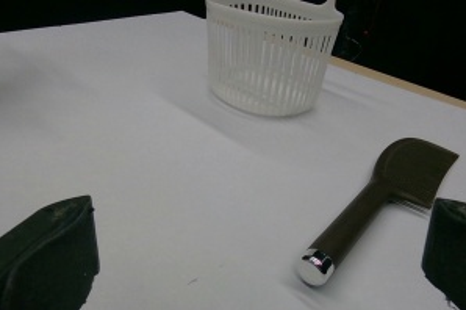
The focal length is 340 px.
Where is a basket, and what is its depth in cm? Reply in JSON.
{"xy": [271, 35], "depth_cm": 29.1}
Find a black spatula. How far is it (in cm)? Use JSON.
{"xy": [415, 162], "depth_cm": 28.4}
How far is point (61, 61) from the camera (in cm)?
43.6
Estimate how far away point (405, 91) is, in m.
0.421
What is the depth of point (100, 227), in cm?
21.6
